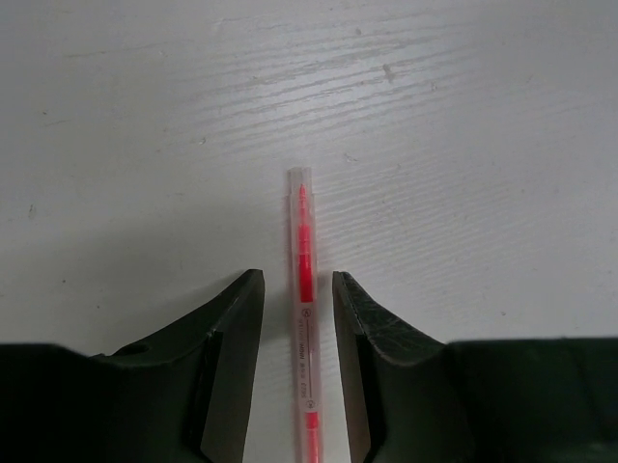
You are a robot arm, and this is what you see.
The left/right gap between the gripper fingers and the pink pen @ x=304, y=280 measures 0.3cm to the right.
